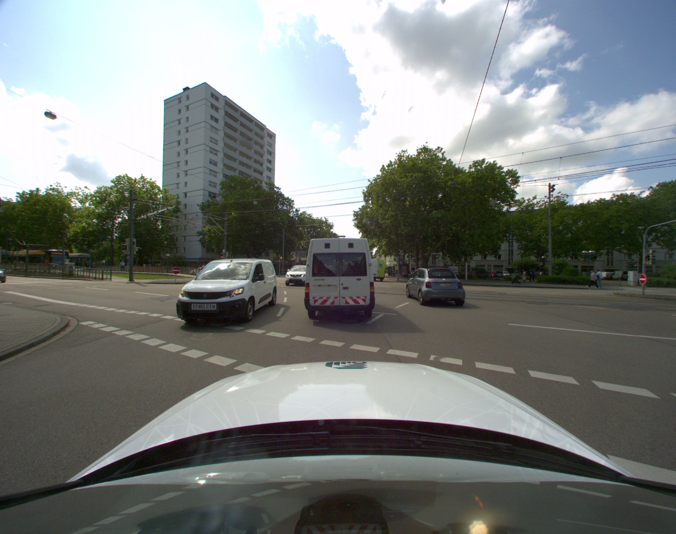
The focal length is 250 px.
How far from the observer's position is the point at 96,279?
941 inches

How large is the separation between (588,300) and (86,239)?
7588 centimetres

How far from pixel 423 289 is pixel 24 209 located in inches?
3187

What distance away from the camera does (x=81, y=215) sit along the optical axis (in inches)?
2226

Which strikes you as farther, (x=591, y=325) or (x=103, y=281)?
(x=103, y=281)

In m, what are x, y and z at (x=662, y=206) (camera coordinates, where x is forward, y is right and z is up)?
(43.19, 54.54, 9.97)

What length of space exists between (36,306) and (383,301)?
13.9 m

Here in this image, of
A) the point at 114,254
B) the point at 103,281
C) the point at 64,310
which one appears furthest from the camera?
the point at 114,254

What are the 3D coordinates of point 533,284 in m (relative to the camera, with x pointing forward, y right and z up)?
(27.57, 20.81, -2.01)

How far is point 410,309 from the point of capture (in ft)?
29.2

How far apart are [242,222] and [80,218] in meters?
39.1

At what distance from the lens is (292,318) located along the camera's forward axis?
740 centimetres

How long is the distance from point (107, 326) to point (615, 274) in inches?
3201

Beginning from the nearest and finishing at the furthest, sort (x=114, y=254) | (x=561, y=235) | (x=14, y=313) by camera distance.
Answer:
(x=14, y=313), (x=561, y=235), (x=114, y=254)

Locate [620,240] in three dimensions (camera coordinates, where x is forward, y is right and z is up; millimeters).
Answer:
(55443, 60948, 5379)

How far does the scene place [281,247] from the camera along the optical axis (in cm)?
5294

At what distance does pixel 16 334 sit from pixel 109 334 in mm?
1741

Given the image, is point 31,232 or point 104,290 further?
point 31,232

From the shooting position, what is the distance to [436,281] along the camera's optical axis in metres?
9.58

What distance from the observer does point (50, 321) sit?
265 inches

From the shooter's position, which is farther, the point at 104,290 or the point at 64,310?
the point at 104,290

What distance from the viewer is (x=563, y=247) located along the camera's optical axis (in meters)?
51.0

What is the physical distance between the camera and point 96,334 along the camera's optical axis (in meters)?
5.71
